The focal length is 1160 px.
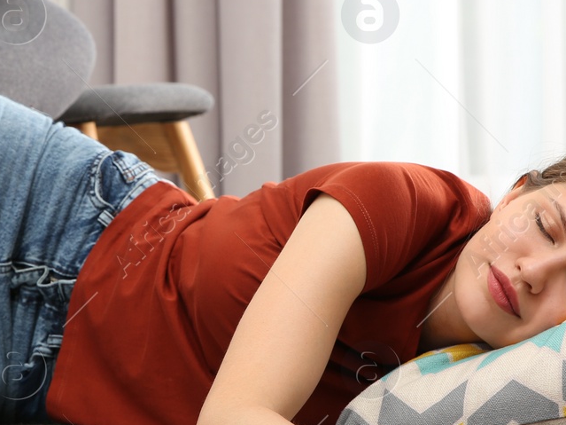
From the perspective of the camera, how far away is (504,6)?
2303mm

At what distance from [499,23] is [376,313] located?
1498 mm

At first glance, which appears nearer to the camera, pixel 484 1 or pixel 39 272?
pixel 39 272

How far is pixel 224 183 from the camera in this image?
257cm

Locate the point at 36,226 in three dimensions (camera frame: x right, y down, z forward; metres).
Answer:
(-0.23, 0.01, 1.05)

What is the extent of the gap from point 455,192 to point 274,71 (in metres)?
1.57

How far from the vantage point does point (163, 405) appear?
996 millimetres

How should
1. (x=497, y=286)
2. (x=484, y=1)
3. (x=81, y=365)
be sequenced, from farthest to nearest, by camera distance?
(x=484, y=1) → (x=81, y=365) → (x=497, y=286)

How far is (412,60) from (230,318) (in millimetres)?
1551

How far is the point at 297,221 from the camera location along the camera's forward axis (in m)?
0.92

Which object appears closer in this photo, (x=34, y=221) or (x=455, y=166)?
(x=34, y=221)

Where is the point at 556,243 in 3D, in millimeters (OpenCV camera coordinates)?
(197, 22, 855)

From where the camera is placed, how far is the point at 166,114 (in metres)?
1.71

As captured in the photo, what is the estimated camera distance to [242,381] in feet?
2.53

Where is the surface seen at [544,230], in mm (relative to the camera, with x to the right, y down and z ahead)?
(188, 13, 857)

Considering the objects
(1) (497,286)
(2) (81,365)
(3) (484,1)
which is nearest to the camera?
(1) (497,286)

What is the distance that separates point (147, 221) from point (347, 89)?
1510 mm

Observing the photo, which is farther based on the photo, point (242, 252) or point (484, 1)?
point (484, 1)

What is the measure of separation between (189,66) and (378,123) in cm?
47

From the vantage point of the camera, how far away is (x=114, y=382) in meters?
1.02

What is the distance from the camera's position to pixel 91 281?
1.02 m

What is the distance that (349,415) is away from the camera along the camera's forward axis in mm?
861

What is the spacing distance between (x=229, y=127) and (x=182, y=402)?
1.59 metres
